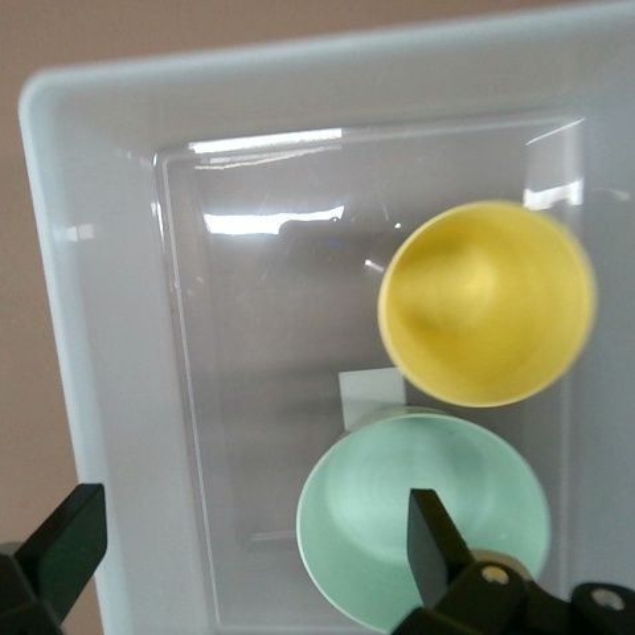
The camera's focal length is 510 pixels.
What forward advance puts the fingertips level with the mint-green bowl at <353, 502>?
I'd say 122 millimeters.
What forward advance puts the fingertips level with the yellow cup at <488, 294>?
I'd say 99 millimeters.
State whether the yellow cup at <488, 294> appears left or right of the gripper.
Confirmed: right.
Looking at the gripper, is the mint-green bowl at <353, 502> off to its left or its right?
Pretty sure it's right.
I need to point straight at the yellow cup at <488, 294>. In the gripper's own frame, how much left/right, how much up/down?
To center the yellow cup at <488, 294> on the tool axis, the gripper moves 109 millimeters to the right and 68 millimeters up.
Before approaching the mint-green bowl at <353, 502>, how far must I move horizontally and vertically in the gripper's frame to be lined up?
Move 46 millimeters to the right and 50 millimeters down.
